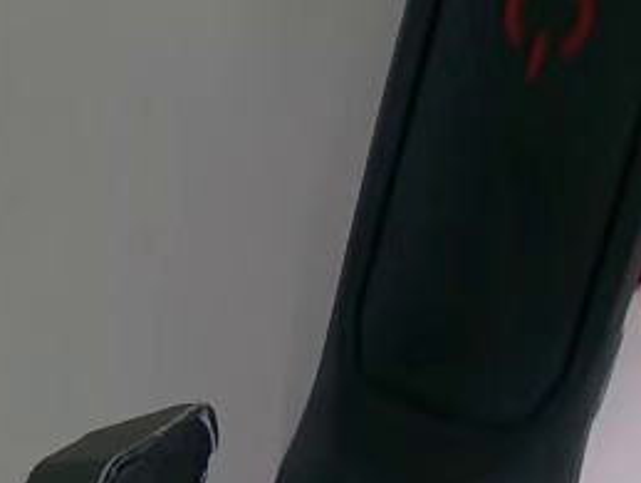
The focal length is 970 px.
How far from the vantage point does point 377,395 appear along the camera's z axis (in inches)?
4.21

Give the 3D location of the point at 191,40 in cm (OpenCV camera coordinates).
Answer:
(-1.7, -2.7, 14.0)

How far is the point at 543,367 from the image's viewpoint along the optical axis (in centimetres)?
10.1

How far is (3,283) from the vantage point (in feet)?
0.506

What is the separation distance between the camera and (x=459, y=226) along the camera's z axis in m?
0.102

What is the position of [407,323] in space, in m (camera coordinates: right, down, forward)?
(0.010, 0.009, 0.105)

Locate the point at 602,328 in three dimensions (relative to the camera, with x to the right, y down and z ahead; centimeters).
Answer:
(3.0, 0.9, 10.1)

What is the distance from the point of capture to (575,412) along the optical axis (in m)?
0.103

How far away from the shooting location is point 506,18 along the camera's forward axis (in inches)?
3.93

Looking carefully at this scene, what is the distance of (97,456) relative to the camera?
0.083m

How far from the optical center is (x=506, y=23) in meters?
0.100

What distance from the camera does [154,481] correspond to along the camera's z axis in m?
0.089
